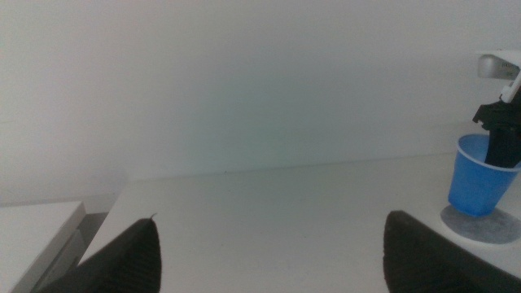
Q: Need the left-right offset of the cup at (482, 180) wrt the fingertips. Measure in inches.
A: It comes to 9.8 inches right.
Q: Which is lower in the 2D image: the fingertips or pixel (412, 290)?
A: In the 2D image, pixel (412, 290) appears lower than the fingertips.
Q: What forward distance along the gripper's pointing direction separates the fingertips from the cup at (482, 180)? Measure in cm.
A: Roughly 27.4 centimetres ahead of the tips.
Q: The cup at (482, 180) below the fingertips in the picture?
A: No.
